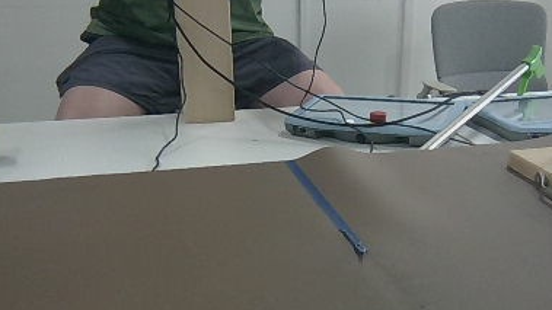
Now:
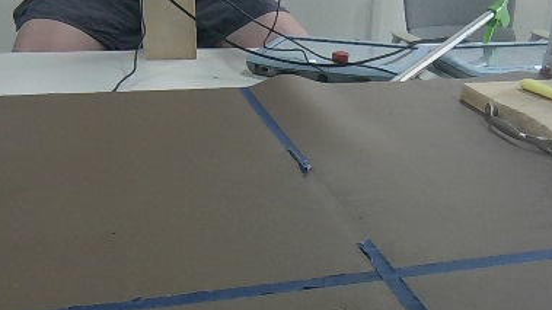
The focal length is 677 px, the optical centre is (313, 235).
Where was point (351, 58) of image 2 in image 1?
[389, 118]
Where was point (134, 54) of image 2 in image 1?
[176, 119]
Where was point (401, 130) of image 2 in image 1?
[451, 204]
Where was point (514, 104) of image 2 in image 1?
out of view
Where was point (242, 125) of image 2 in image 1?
[292, 204]
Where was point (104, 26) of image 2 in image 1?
[144, 90]
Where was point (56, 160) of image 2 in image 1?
[114, 249]
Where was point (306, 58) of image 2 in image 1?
[344, 119]
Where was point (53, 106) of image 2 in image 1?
[106, 189]
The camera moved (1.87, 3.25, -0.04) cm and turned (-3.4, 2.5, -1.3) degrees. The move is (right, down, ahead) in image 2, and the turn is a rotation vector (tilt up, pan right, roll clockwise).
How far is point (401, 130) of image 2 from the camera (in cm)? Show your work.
Match in image 1: (451, 204)
Lens distortion: small
Corrected for the turn = (451, 204) rotated by (3.4, -2.5, 1.3) degrees = (422, 167)
Parallax in y = 167 − 130 = 37 px
Pixels from centre = 167 − 235 = -68 px
Depth = (focal length × move down − pixels from centre × move ahead) / parallax = (677 × 3.25 − (-68) × (-0.04)) / 37 = (2200.25 − 2.72) / 37 = 2197.53 / 37 = 59.4 cm
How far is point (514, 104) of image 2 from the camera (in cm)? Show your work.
Match in image 1: out of view, so can't triangulate
Depth ≈ 63.1 cm
